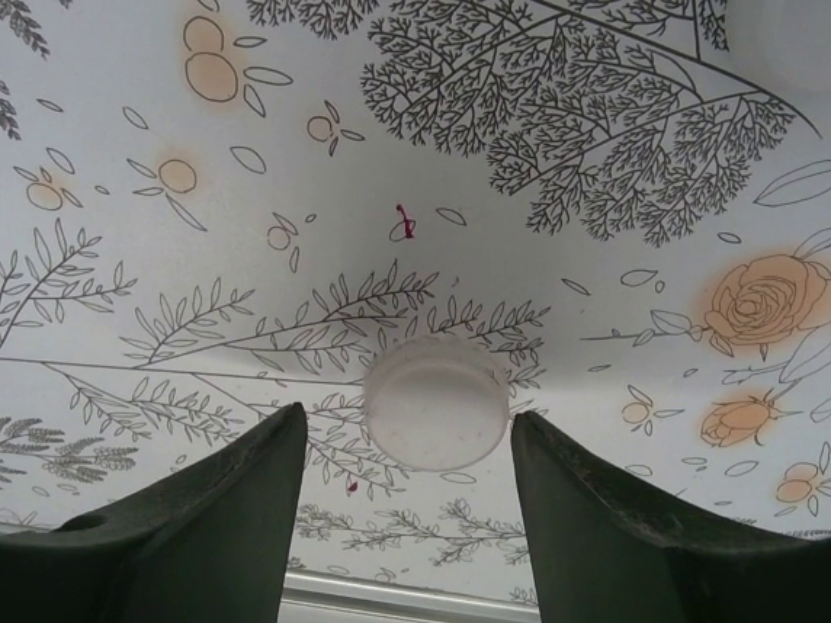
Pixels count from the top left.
**Question:** How far into the scene is the aluminium rail, counting from the camera? Roughly is fine. Reply in plain English.
**Answer:** Depth: 0.23 meters.

**Question:** how wide the white cap is? Roughly is fine. Reply in plain English.
**Answer:** About 0.04 meters.

